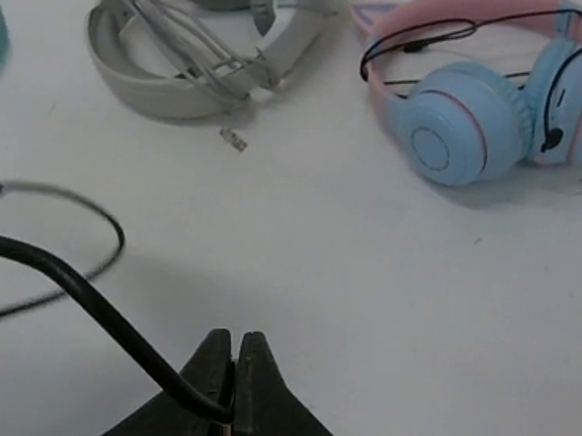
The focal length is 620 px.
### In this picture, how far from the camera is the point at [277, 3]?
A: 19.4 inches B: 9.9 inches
A

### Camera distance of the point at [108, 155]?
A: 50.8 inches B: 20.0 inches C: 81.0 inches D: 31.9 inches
B

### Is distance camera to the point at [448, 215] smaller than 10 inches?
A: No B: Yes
A

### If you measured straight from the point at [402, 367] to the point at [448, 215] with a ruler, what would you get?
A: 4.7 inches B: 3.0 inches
A

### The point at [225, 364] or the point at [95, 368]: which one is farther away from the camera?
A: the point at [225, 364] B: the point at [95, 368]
B

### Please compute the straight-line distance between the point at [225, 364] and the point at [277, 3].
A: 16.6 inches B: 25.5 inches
A

